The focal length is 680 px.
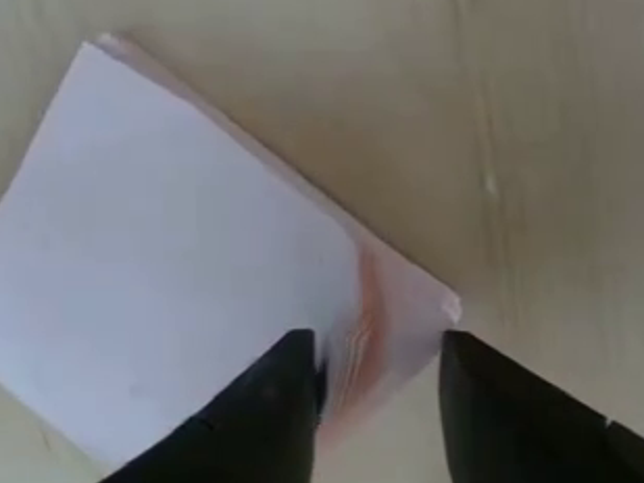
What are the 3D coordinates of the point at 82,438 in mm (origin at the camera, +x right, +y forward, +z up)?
(-50, 138, -41)

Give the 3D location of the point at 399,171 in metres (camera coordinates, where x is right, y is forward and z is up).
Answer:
(0.012, 0.107, 0.011)

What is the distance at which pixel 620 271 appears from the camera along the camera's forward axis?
0.107m

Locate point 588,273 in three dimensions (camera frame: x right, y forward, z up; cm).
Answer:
(4.2, 10.8, -0.5)

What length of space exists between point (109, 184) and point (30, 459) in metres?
0.068

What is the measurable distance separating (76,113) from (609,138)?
8.5cm

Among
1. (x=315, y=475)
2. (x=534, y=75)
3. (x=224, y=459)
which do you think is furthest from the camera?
(x=315, y=475)

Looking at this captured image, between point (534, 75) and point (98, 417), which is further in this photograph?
point (98, 417)

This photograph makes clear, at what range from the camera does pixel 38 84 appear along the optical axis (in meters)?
0.112

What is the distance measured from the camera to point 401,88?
0.102 metres

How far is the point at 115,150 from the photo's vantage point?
11.4 centimetres

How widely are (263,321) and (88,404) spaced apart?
0.043 m

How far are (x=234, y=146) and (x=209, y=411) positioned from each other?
49mm

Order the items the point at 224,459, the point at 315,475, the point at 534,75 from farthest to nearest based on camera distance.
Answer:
1. the point at 315,475
2. the point at 534,75
3. the point at 224,459

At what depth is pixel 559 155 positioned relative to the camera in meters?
0.102

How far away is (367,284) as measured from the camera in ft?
0.376

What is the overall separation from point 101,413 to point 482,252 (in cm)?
8.2

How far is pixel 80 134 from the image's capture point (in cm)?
11.4

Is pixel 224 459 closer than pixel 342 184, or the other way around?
pixel 224 459

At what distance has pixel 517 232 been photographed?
10.7 cm

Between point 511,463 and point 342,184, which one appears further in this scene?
point 342,184

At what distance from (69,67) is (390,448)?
0.088 metres

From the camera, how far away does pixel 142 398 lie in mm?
132
